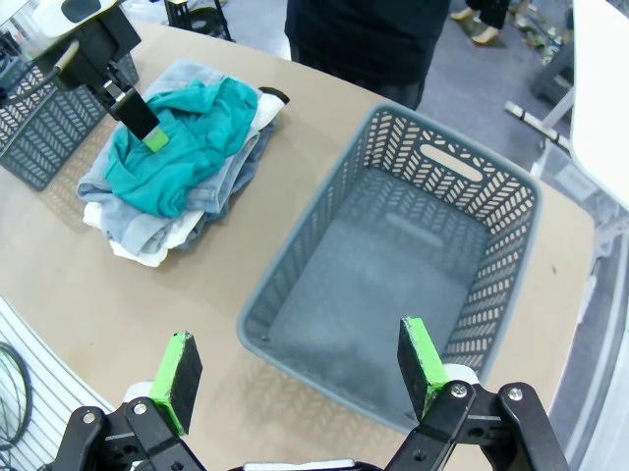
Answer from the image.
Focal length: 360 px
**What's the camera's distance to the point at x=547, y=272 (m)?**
0.449 m

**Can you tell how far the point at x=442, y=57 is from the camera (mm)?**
1805 mm

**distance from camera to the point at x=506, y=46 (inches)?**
75.5 in

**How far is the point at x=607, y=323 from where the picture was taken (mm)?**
1301 mm

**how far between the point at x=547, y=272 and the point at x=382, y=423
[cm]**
35.5 cm

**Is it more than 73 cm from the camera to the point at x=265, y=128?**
No

